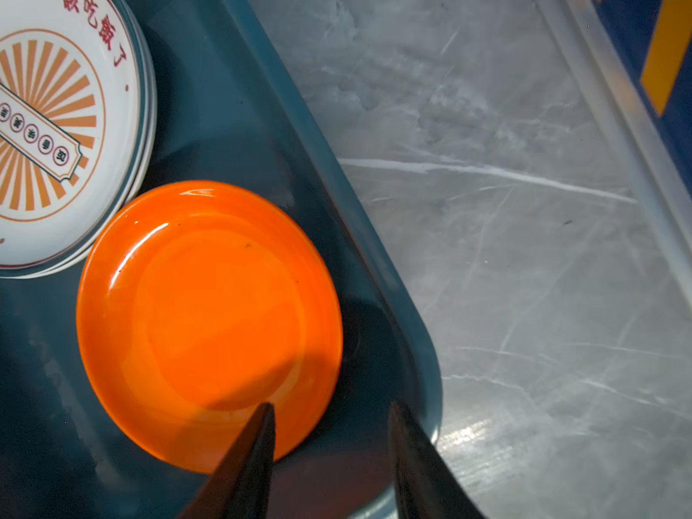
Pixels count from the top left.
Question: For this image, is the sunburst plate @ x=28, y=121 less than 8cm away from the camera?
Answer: No.

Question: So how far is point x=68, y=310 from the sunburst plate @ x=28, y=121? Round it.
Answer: Around 11cm.

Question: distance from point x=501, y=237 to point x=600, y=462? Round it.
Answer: Around 13cm.

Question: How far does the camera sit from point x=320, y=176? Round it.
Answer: Around 10cm.

